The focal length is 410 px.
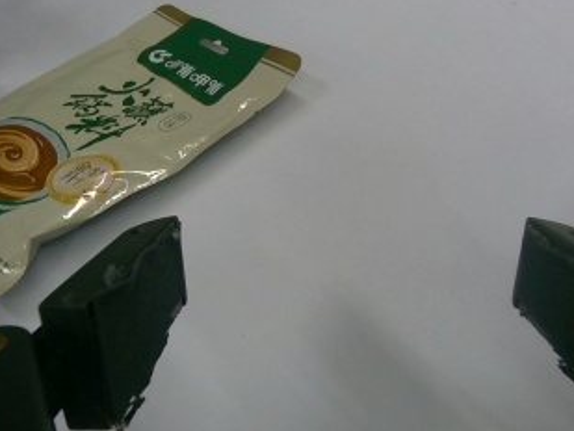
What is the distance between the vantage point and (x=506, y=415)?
5.13 inches

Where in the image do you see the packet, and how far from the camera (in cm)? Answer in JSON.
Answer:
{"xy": [80, 151], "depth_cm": 19.0}

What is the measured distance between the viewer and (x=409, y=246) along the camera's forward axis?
16.7 centimetres

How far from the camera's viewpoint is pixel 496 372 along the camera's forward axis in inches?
5.42

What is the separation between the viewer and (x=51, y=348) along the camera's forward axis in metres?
0.065

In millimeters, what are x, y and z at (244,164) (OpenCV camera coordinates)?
(-20, -25, 198)

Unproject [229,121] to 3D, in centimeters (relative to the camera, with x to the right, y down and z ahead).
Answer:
(-2.8, -4.7, 20.3)

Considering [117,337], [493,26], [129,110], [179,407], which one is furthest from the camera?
[493,26]

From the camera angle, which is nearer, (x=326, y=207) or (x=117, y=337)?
(x=117, y=337)

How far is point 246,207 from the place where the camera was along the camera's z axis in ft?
0.605

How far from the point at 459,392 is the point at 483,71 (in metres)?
0.179

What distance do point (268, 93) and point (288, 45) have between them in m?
0.062

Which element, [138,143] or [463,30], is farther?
[463,30]

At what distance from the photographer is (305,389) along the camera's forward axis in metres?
0.140

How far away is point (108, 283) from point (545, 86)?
9.55 inches

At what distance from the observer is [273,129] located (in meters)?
0.210

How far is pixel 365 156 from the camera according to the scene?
0.196 metres

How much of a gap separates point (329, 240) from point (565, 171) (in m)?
0.119
